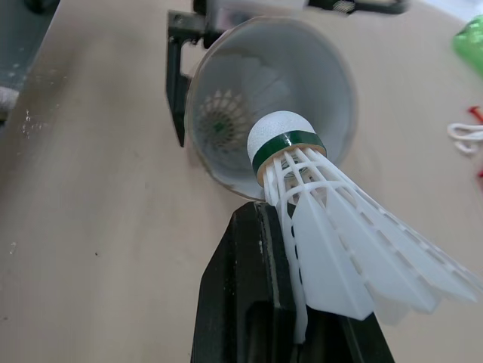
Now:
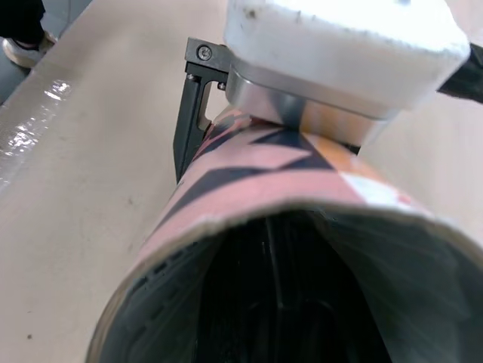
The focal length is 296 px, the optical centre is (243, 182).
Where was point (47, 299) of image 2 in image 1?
[110, 212]
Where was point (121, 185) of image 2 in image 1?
[132, 134]
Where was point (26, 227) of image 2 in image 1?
[77, 171]
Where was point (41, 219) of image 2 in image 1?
[86, 164]
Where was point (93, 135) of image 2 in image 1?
[100, 104]
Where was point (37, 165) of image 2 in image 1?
[68, 130]
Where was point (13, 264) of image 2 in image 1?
[79, 195]
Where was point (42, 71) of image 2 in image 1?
[44, 67]
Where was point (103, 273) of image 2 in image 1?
[141, 190]
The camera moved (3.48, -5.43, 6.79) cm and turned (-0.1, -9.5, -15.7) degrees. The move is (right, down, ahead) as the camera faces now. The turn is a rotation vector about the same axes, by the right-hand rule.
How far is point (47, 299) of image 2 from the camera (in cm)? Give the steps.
Same point in image 1: (110, 212)
Lens distortion: small
Without the rotation = (110, 212) rotated by (0.1, 9.5, 15.7) degrees = (162, 181)
Parallax in y = 181 − 299 = -118 px
Pixels from centre = 181 − 182 = -1 px
Depth = (focal length × move down − pixels from centre × move ahead) / parallax = (296 × (-5.43) − (-1) × 6.79) / (-118) = (-1607.28 − (-6.79)) / (-118) = -1600.49 / (-118) = 13.6 cm
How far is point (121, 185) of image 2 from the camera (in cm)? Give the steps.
Same point in image 1: (132, 134)
Lens distortion: small
Without the rotation = (132, 134) rotated by (0.1, 9.5, 15.7) degrees = (201, 115)
Parallax in x = 201 − 121 = 80 px
Pixels from centre = 201 − 243 = -42 px
Depth = (focal length × move right − pixels from centre × move ahead) / parallax = (296 × 3.48 − (-42) × 6.79) / 80 = (1030.08 − (-285.18)) / 80 = 1315.26 / 80 = 16.4 cm
